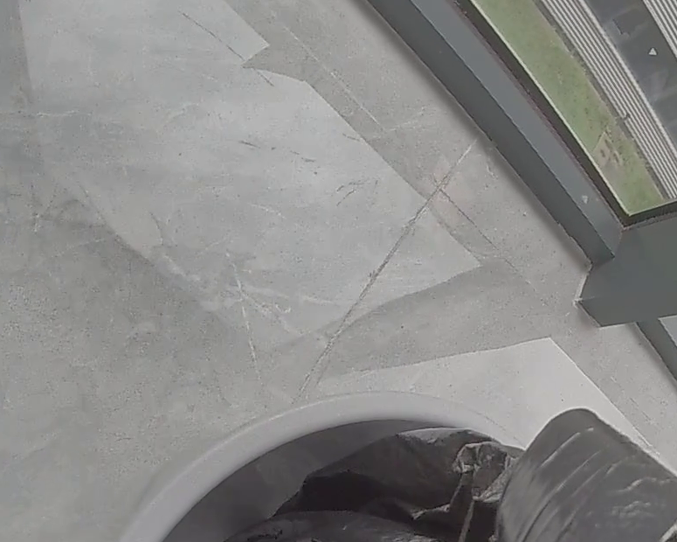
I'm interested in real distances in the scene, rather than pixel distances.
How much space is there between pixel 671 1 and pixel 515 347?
1.459 feet

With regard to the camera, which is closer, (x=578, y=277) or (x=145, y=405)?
(x=145, y=405)

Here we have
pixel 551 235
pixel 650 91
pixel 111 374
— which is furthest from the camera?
pixel 551 235

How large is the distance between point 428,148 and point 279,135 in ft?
0.576

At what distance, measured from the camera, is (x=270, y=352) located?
15.64 inches

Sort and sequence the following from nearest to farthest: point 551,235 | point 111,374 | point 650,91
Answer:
point 111,374 → point 650,91 → point 551,235

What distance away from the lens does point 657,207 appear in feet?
1.824

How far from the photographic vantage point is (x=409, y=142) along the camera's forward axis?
1.701ft

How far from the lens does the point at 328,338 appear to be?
0.423 meters

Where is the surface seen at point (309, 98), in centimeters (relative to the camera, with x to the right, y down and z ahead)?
(-3.6, -17.3, 47.5)

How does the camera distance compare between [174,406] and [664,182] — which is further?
[664,182]

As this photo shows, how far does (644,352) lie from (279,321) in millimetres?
608

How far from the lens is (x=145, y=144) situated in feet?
1.299

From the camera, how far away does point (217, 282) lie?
0.395m

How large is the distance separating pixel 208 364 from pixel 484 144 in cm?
42.1

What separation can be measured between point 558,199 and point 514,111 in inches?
5.36

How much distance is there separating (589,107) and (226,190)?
455mm

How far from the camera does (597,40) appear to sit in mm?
465

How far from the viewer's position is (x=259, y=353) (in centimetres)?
39.4

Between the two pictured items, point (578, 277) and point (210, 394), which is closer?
point (210, 394)

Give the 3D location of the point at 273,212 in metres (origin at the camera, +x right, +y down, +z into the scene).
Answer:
(-0.058, -0.052, 0.431)

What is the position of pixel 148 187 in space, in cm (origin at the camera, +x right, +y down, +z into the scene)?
(-15.6, -6.9, 39.0)

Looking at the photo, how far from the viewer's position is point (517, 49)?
0.546 meters
